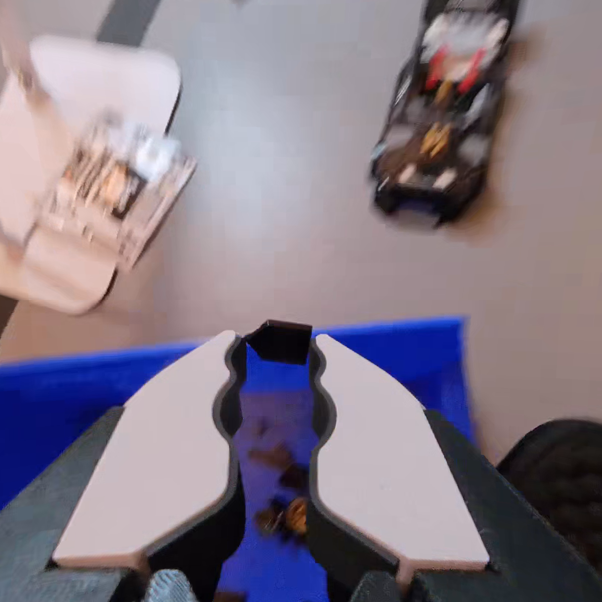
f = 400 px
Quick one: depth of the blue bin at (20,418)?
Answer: I'd say 25.0 cm.
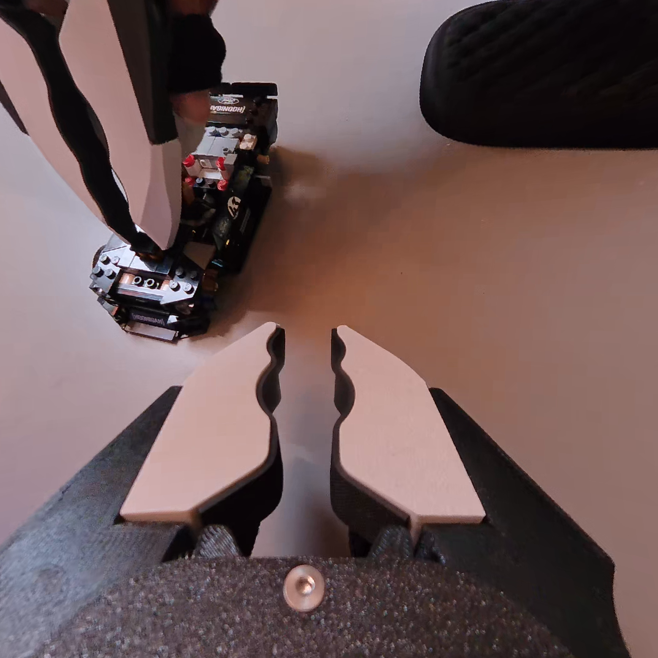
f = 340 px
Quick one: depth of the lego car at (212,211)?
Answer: I'd say 19.1 cm.
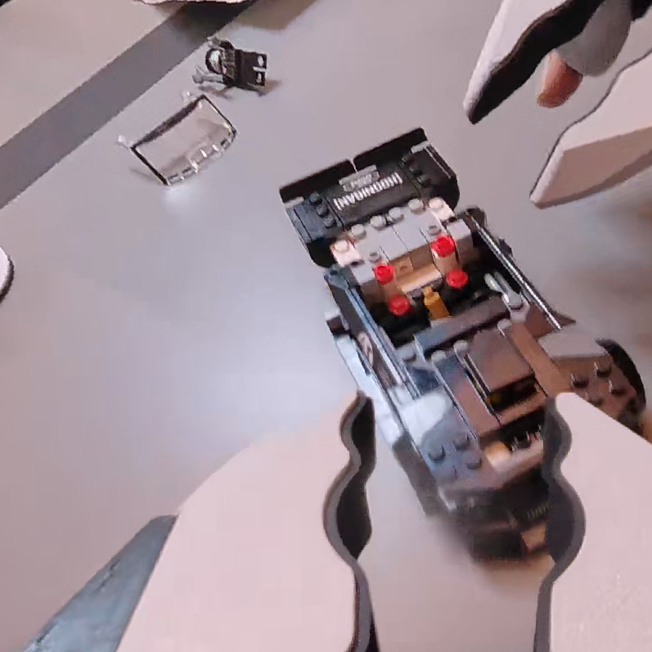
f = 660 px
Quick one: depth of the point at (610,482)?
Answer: I'd say 9.0 cm.
